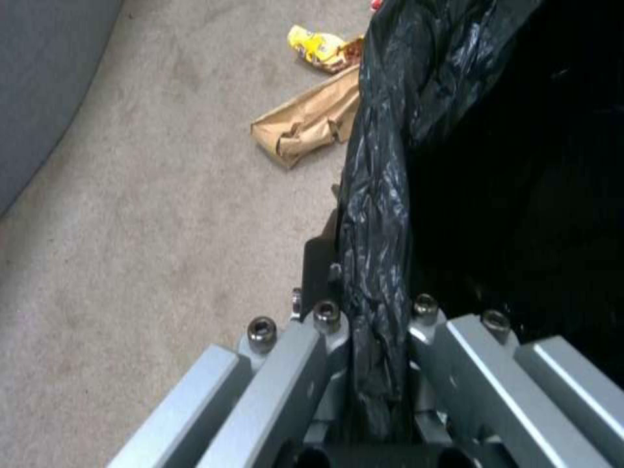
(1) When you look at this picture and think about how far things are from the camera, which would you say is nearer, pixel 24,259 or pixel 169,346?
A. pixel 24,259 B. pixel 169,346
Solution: B. pixel 169,346
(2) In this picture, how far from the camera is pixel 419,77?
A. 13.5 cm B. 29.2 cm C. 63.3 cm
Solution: A. 13.5 cm
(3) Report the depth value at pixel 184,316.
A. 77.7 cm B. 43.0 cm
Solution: B. 43.0 cm
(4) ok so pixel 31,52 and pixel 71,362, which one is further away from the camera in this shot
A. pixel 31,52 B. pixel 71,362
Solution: A. pixel 31,52
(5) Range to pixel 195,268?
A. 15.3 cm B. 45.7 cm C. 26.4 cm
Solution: B. 45.7 cm
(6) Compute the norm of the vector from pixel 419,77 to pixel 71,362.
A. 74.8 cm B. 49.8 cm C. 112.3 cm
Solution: B. 49.8 cm
